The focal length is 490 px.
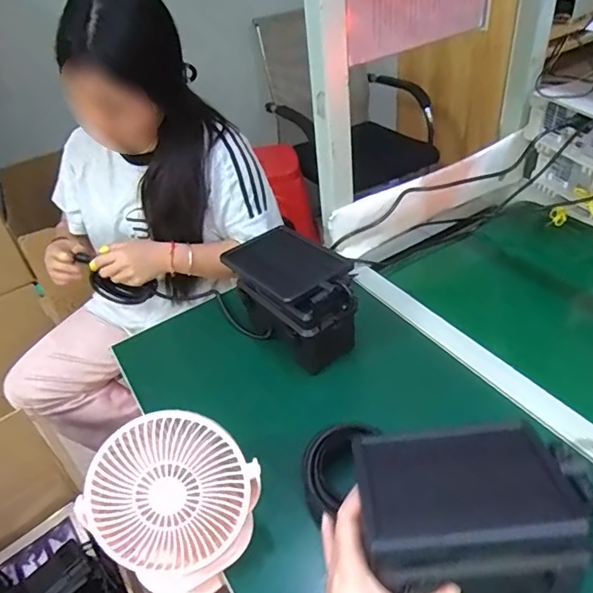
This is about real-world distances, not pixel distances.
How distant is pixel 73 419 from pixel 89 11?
2.807ft

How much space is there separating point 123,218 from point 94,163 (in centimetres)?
12.2

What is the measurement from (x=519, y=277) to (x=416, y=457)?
74.0cm

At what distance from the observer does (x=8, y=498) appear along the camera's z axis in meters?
1.14

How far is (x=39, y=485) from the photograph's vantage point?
3.860 ft

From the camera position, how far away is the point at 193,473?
0.47 meters

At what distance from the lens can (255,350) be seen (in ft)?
2.71

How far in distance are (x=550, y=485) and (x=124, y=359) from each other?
61.2 cm

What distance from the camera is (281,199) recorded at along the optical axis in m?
1.80

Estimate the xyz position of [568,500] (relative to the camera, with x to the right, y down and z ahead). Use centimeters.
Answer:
(21.5, 16.1, 39.1)

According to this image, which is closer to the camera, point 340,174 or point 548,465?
point 548,465

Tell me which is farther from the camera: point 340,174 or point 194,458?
point 340,174

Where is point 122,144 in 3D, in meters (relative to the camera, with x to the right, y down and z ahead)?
(-0.310, -0.271, 0.882)

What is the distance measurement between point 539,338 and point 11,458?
1.20 meters

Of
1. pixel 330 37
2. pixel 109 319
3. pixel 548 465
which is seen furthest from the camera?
pixel 109 319

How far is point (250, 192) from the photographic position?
926 mm

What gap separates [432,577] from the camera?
397 millimetres

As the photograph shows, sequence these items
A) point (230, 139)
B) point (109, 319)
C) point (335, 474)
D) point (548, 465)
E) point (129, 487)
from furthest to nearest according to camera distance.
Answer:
point (109, 319) > point (230, 139) > point (335, 474) > point (129, 487) > point (548, 465)

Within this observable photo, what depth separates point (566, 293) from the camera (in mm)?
1004

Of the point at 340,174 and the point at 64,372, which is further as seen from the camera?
the point at 64,372

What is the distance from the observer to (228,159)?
0.90 meters

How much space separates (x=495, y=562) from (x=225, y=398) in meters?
0.49

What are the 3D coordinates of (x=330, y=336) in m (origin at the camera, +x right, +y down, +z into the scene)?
(0.045, 0.054, 0.663)
